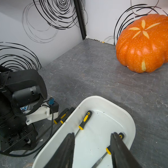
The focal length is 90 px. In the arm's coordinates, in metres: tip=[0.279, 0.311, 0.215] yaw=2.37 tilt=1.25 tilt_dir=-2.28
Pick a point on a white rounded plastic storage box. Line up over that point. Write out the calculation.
White rounded plastic storage box: at (128, 116)
Where the gripper would land: (108, 164)
Gap right in the picture ≈ 0.065 m
Gap up in the picture ≈ 0.084 m
Picture right, in the arm's axes = (cos(yaw), sin(yaw)) = (cos(2.37), sin(2.37)) = (-0.717, 0.697)
Picture up, in the arm's axes = (-sin(yaw), cos(yaw)) = (-0.697, -0.717)
Move = gap right × picture right + gap up × picture up = 0.065 × (-0.717, 0.697) + 0.084 × (-0.697, -0.717) = (-0.105, -0.015) m
Target = tip + move = (0.279, 0.311) + (-0.105, -0.015) = (0.174, 0.296) m
Length of the move = √((-0.105)² + (-0.015)²) = 0.106 m
Already lined up (within 0.02 m)? 0.106 ≥ 0.02, so no
